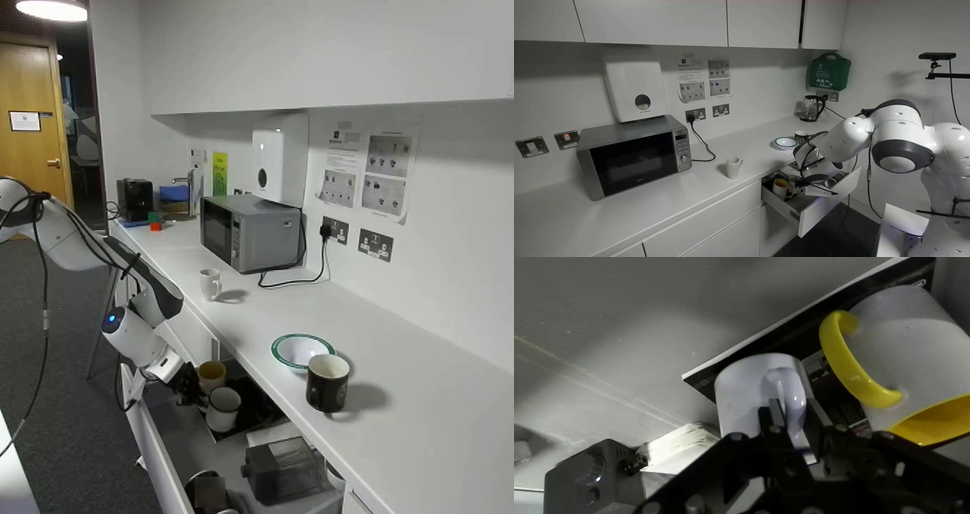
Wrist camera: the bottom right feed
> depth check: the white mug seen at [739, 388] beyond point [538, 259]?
yes
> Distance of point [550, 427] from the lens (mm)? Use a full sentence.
Point [550, 427] appears at a camera distance of 239 millimetres.
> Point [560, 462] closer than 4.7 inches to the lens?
no
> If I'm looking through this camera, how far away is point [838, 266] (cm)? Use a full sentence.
Point [838, 266] appears at a camera distance of 17.7 centimetres.
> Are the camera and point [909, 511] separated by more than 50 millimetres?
yes
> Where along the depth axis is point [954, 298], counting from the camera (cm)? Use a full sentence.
From the lens, point [954, 298] is about 20.4 centimetres away.
